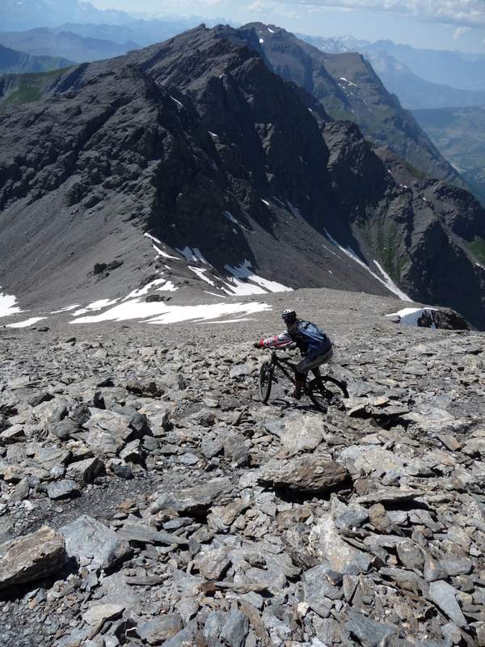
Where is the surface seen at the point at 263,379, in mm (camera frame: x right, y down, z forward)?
(583, 1529, 13609)

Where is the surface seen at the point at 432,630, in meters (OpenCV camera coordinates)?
(2.15, 3.47, 5.66)

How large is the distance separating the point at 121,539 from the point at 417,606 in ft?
13.0

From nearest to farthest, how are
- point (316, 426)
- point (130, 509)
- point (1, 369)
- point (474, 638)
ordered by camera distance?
point (474, 638), point (130, 509), point (316, 426), point (1, 369)

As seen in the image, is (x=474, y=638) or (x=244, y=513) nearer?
(x=474, y=638)

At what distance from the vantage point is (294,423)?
11.0m

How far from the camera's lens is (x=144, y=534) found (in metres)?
7.34

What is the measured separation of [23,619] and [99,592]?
89 centimetres

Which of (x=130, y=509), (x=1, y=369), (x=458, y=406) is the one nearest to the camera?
(x=130, y=509)

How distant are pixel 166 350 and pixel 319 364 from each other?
29.4ft

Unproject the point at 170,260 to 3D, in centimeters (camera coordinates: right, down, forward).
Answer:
(-1108, -982, 7744)

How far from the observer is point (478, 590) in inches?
246

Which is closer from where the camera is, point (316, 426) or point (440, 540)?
point (440, 540)

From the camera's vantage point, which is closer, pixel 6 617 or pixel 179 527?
pixel 6 617

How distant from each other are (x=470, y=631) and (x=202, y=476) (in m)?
5.00

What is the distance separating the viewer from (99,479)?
29.1ft

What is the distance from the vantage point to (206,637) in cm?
561

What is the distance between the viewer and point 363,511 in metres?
7.62

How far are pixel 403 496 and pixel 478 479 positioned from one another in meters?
2.06

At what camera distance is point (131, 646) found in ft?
18.0

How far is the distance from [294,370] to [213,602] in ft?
25.7

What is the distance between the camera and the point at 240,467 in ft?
31.8

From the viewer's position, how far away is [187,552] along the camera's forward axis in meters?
7.10
